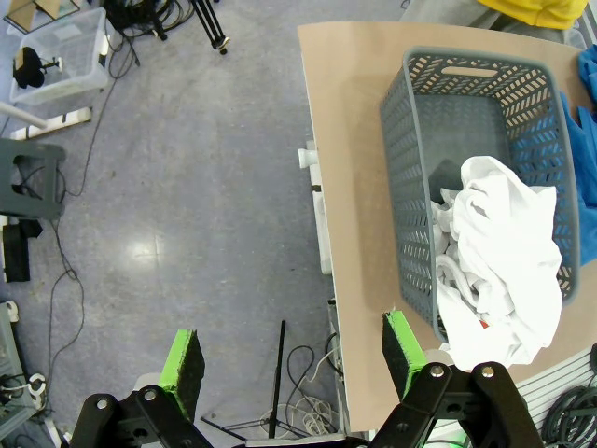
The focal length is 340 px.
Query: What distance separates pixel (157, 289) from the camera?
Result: 1.294 m
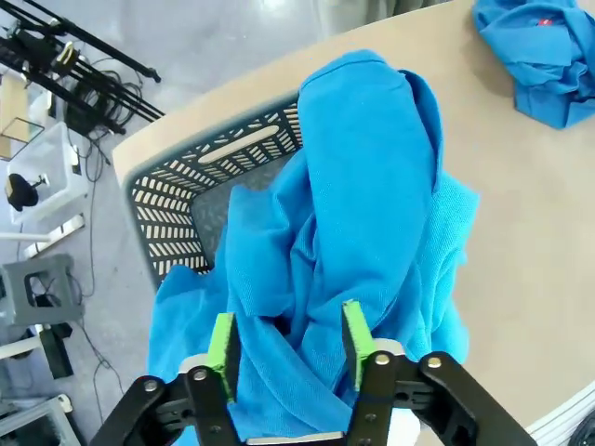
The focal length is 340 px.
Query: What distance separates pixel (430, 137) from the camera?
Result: 0.202 m
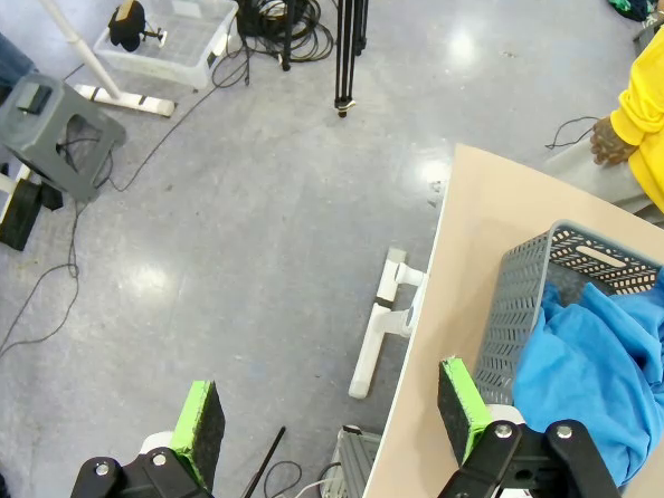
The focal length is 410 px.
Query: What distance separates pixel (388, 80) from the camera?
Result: 1.494 m
